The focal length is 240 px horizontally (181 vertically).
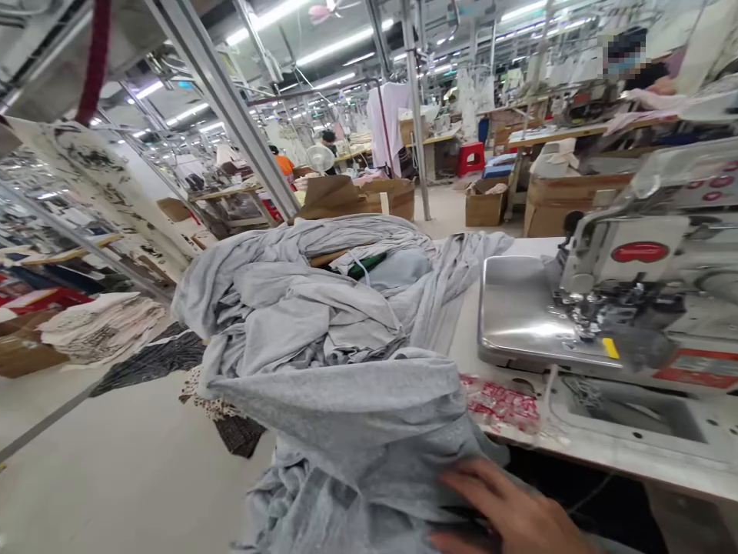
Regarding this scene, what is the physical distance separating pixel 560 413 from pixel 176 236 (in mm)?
745

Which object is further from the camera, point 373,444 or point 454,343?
point 454,343

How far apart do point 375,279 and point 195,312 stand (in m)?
0.388

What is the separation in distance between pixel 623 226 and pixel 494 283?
0.567 ft

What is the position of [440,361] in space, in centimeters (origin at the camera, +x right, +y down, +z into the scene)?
(8.4, 13.3, 29.2)

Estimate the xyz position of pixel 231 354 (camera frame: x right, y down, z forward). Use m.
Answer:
(-0.259, 0.192, 0.439)

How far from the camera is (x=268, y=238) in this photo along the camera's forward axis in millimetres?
581

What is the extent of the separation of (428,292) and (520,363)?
0.197 metres

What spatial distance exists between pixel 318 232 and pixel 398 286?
0.858 ft

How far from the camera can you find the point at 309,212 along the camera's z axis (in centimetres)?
68.5

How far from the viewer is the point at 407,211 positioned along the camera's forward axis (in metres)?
2.130

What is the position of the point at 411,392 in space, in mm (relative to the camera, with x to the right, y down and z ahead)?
(46, 166, 264)

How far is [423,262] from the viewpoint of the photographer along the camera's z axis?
554 mm

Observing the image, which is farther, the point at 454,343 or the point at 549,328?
the point at 454,343

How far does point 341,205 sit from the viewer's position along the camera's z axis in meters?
0.720

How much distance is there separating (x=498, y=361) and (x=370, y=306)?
0.210 m

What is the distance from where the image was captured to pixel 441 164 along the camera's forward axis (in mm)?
3745

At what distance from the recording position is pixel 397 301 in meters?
0.457

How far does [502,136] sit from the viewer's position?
269.0cm

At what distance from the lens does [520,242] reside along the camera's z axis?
603mm
